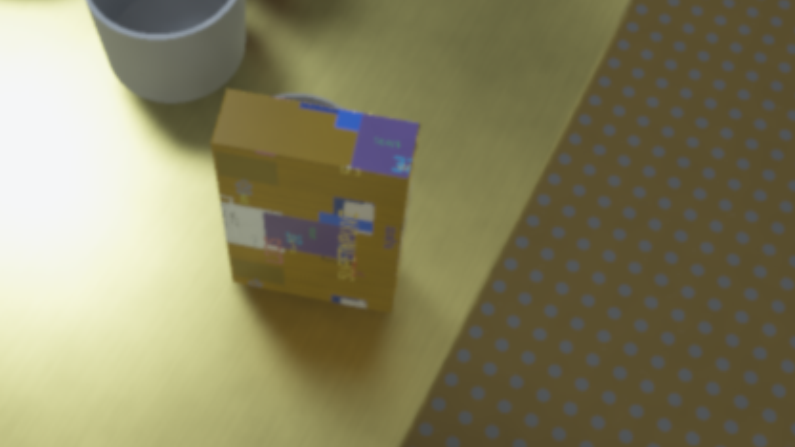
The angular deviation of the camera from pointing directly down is 27°.
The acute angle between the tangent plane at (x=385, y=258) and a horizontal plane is 90°.
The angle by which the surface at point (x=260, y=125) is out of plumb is 90°.
